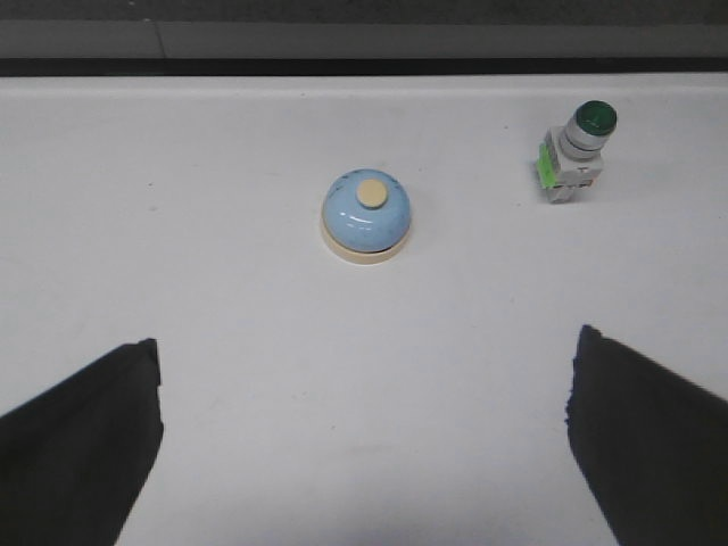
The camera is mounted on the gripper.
**Question:** depth from camera for point (378, 248)
Answer in centimeters. Number only.
**Answer:** 37

**Question:** how far is it point (110, 118) to point (239, 148)
Answer in centimeters. Number only.
**Answer:** 10

**Question:** Say whether point (264, 485) is located less than 10 cm from the camera that shot this.
**Answer:** No.

**Question:** What depth would a depth sensor at the camera report for point (676, 145), in centimeters? Number only.
**Answer:** 45

**Question:** Depth of point (239, 148) from the viewer, in centimeters? Number only.
**Answer:** 41

**Question:** Looking at this photo, what's the depth of point (196, 183), in centimeters? Number only.
**Answer:** 39

**Question:** Would point (614, 173) be more than 59 cm from the camera in this shot?
**Answer:** No.

**Question:** Depth of point (110, 118) from the viewer, in centimeters? Number only.
**Answer:** 41

